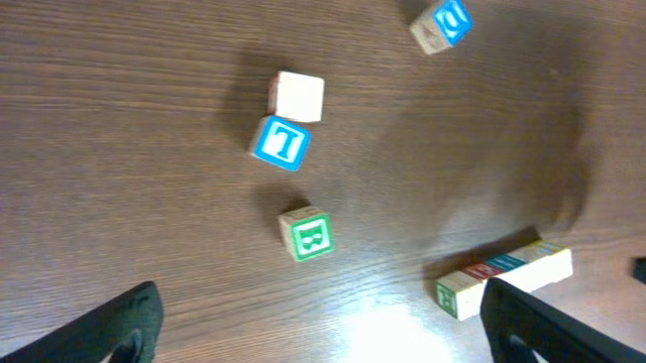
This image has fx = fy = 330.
object width the blue-faced block at pixel (281, 140) ... 1.4in
straight-line distance the green-lettered block at pixel (306, 225) to the blue-faced block at pixel (281, 140) ... 2.5in
